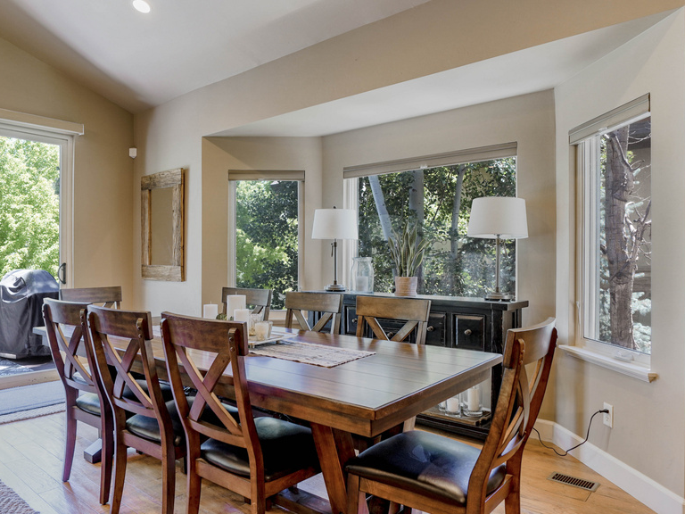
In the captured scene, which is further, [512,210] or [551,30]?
[512,210]

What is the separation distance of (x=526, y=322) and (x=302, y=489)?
1.87m

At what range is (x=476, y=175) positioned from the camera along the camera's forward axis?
3706mm

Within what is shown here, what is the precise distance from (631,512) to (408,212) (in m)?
2.43

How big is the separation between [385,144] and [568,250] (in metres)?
1.65

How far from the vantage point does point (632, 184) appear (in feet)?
9.12

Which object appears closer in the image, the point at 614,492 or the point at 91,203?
the point at 614,492

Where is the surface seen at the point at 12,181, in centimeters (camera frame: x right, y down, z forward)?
(-295, -67, 421)

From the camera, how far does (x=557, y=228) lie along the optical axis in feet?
10.7

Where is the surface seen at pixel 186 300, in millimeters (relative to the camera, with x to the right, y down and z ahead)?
(-1446, 401, 4482)

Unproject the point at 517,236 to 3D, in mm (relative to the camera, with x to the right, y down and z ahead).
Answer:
(1087, -126, 3154)

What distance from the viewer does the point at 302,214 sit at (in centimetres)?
450

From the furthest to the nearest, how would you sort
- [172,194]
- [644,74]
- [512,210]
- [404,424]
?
[172,194] > [512,210] > [644,74] > [404,424]

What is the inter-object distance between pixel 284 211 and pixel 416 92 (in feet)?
5.78

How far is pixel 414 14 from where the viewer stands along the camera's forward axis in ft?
9.90

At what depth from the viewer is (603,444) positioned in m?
2.76

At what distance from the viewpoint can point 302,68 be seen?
3.63 m

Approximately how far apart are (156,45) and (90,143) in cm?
143

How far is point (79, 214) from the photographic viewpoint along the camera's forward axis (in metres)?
4.61

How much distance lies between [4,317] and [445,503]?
4.20 meters

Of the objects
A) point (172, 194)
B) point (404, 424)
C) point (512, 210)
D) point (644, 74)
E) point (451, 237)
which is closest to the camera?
point (404, 424)

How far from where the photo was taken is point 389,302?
260 cm
